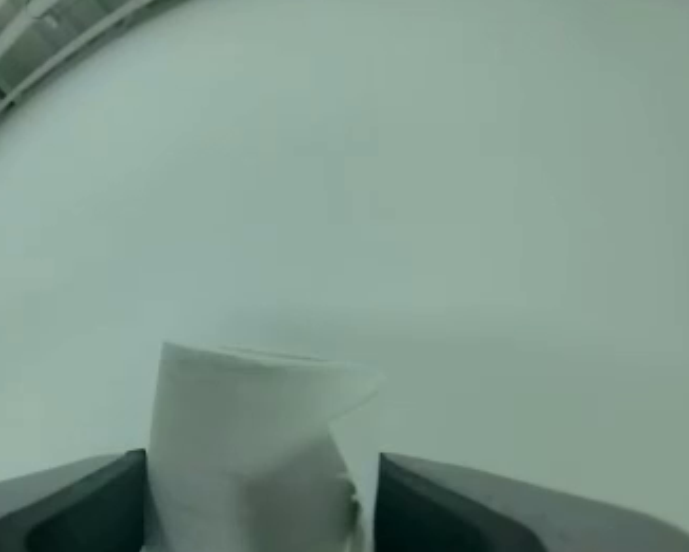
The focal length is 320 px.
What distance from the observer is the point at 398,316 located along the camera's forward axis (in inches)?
7.71

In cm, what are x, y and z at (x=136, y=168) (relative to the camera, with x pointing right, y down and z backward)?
(-25.5, -14.3, -33.5)

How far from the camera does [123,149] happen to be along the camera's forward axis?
37.2cm

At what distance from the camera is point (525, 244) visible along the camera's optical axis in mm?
200

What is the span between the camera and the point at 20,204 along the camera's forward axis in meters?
0.423

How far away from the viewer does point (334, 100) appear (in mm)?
296

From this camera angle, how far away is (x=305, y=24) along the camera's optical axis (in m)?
0.408

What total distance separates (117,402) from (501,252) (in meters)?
0.298

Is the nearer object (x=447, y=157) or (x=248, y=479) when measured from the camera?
(x=248, y=479)

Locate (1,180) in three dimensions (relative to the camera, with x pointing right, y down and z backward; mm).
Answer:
(-960, -303, -559)

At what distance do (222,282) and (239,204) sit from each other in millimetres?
74

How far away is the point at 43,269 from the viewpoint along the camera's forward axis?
298 millimetres

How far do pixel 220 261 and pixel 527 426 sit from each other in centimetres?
22.9

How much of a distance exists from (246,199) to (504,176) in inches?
7.85

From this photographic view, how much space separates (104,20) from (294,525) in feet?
5.724

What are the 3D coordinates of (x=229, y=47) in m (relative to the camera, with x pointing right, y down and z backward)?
(-0.167, -0.384, -0.444)

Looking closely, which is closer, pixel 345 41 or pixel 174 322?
pixel 174 322

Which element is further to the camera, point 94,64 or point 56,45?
point 56,45

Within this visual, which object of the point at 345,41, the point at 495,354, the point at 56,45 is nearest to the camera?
the point at 495,354

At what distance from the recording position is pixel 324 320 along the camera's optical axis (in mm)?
202

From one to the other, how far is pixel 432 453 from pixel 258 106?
0.353m

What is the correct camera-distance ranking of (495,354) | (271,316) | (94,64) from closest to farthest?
(495,354)
(271,316)
(94,64)

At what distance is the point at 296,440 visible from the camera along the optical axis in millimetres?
79
